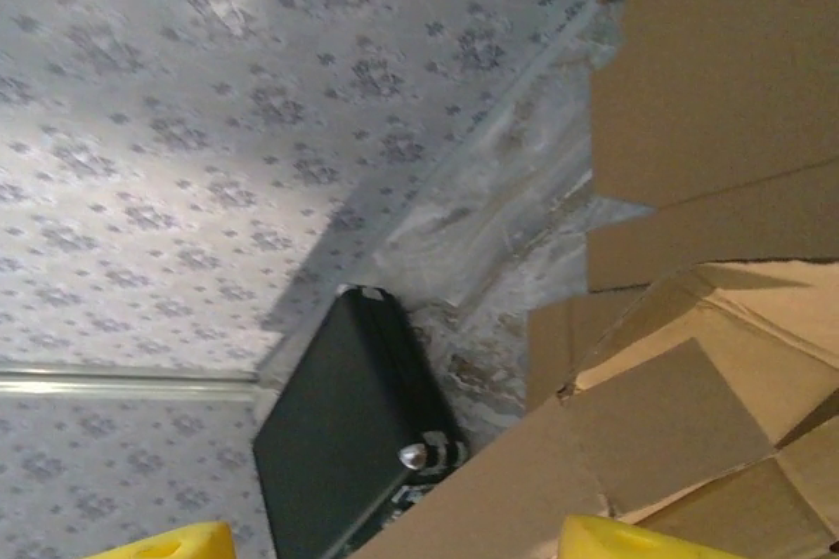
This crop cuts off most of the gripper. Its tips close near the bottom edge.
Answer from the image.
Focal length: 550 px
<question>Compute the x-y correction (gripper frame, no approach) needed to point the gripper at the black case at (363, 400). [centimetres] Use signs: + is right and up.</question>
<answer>-2.5, -18.9</answer>
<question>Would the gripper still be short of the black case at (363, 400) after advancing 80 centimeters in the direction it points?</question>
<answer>No.</answer>
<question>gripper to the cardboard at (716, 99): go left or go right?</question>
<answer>right</answer>
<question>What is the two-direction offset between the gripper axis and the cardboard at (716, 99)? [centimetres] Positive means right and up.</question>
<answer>19.1, 6.3</answer>
